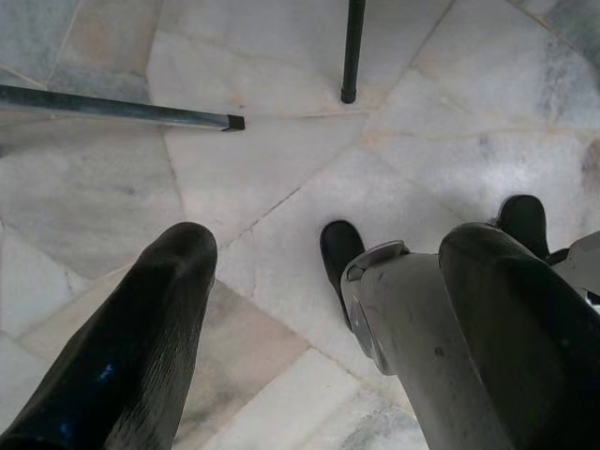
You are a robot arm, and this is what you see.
i need the depth for pixel (158, 56)
No need to be exact.
Answer: 56 centimeters
Tell me how far into the scene pixel (349, 332) sits, measured from the camera. No need to be exact.
Answer: 60 centimeters
Could you work out the distance between pixel (154, 292) and pixel (299, 314)? No need to be exact.
Answer: 55 centimeters
Is it more than 100 centimeters from the camera to pixel (299, 314)? Reply YES or NO.
Answer: NO
Work out how far pixel (277, 278) is from the camera's viewpoint. No need to be exact.
Answer: 59 centimeters
Is pixel (196, 215) less than 30 centimeters from the camera? Reply YES or NO.
Answer: NO
What's the 3D distance pixel (196, 215) to pixel (200, 88)? No need to be exact.
Answer: 19 centimeters
